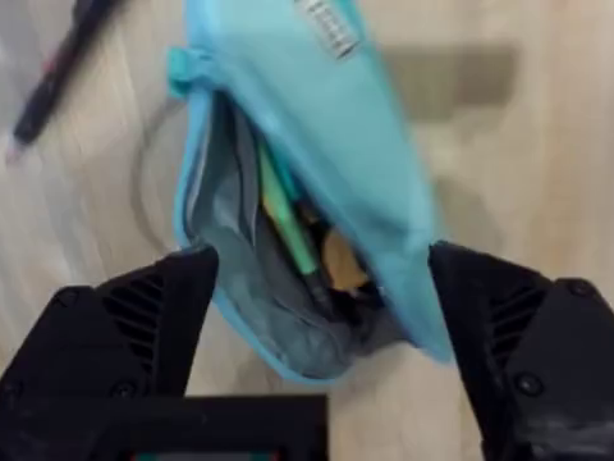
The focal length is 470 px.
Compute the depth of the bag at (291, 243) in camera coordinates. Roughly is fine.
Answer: about 26 centimetres
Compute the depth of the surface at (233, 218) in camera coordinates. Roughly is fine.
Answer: about 23 centimetres
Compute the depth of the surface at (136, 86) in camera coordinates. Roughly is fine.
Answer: about 27 centimetres
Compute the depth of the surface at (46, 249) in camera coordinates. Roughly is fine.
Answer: about 30 centimetres
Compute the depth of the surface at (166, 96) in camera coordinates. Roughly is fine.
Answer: about 27 centimetres
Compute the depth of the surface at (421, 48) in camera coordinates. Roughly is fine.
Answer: about 26 centimetres
